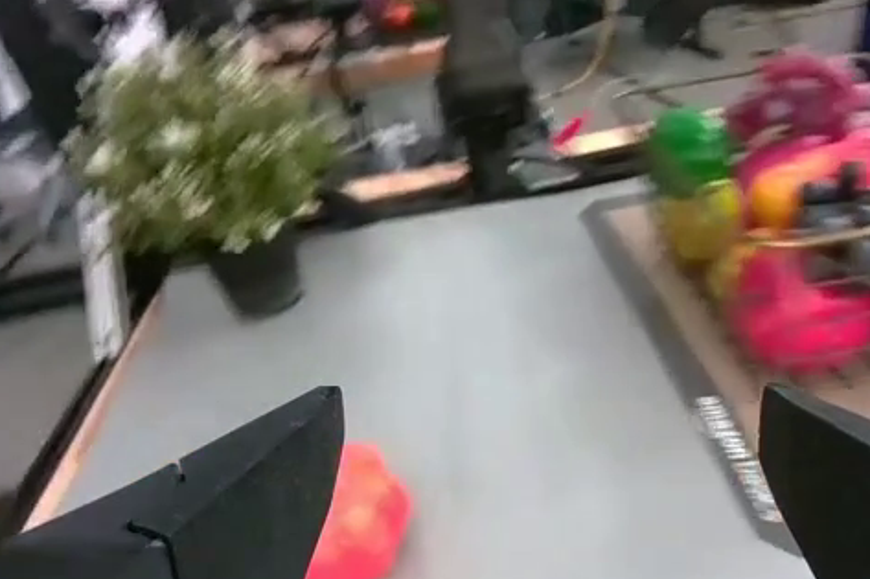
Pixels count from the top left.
Q: When listing objects in order starting from the image's left edge, does the green pepper near [690, 146] come before or after the gripper?
A: After
Q: From the camera's view, which side of the gripper, right or left, is the same side the pink dragon fruit near [810, 306] is on?
A: Right
Q: If the photo were read like a map with north at the top, which of the green pepper near [690, 146] or the pink dragon fruit near [810, 306] would be further south?
A: The pink dragon fruit
Q: To close the sideways distance to the green pepper near [690, 146], should the arm shift left or right as seen by the wrist camera?
A: Right
Q: Does hugging the left side of the frame give more or less clearance from the pink dragon fruit near [810, 306] than hugging the right side?
A: More
